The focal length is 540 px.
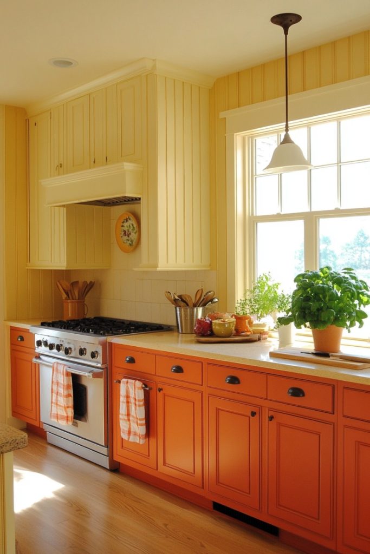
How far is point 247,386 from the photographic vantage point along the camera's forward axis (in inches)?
109

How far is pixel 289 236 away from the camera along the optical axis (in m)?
3.51

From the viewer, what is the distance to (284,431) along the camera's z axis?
103 inches

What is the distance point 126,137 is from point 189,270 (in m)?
1.03

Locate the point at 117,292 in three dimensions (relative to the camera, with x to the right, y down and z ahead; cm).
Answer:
(-56, 13, 452)

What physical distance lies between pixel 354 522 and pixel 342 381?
2.02 ft

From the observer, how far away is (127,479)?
3504mm

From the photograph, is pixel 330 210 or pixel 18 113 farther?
pixel 18 113

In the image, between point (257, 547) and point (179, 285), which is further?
point (179, 285)

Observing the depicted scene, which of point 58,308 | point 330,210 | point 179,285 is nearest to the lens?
point 330,210

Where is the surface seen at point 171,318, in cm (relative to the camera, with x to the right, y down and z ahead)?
(-10, 31, 404)

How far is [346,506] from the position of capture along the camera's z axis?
2.38 m

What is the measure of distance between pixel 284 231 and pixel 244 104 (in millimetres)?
889

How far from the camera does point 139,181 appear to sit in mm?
3619

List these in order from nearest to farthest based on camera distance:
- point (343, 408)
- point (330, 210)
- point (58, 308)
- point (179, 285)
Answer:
point (343, 408)
point (330, 210)
point (179, 285)
point (58, 308)

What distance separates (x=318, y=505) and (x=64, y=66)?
3.04 m

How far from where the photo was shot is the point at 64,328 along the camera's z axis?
401 centimetres

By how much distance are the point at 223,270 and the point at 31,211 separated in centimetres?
191

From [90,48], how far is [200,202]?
3.96 ft

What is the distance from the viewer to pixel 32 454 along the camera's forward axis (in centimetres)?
394

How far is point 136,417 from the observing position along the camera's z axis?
10.8 feet

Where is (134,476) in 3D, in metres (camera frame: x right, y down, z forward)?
(-0.33, 1.30, 3.53)

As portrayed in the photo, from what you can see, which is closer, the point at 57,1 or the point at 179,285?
the point at 57,1
